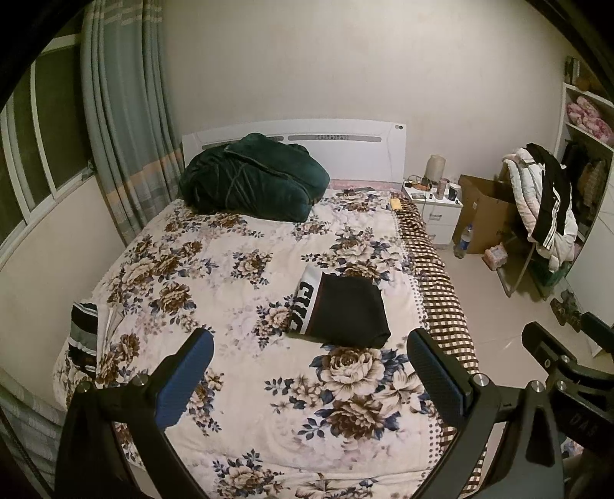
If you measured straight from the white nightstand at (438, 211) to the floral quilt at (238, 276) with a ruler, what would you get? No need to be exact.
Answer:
~138 centimeters
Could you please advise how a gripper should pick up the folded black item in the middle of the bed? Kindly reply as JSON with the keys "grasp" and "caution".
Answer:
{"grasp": "Pinch through all the folded layers and lift slowly straight up", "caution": "Avoid catching the cover underneath or letting the folds come undone"}
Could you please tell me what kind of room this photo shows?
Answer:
A bedroom.
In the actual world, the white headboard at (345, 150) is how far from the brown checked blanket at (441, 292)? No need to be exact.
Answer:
~116 centimeters
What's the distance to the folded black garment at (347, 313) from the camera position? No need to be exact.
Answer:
~74 centimeters
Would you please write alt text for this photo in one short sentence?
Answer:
Robot grippers face a large bed with a flowered cover, a bundled dark green blanket and a folded black garment.
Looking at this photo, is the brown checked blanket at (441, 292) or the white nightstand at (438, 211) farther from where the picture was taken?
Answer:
The white nightstand
